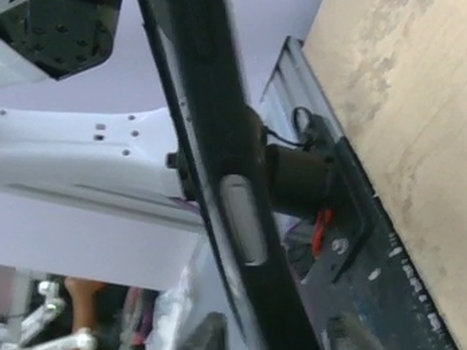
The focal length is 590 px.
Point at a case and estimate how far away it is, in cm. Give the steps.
Location: (215, 158)
Endpoints: (191, 172), (263, 154)
Apparent size = √((263 - 191)² + (172 - 154)²) = 74 px
Real size ≈ 1.4 cm
Distance = focal length · real size / apparent size = 590 · 1.4 / 74 = 11.2 cm
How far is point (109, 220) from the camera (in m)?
1.01
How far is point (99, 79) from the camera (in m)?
0.73
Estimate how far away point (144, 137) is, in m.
0.48
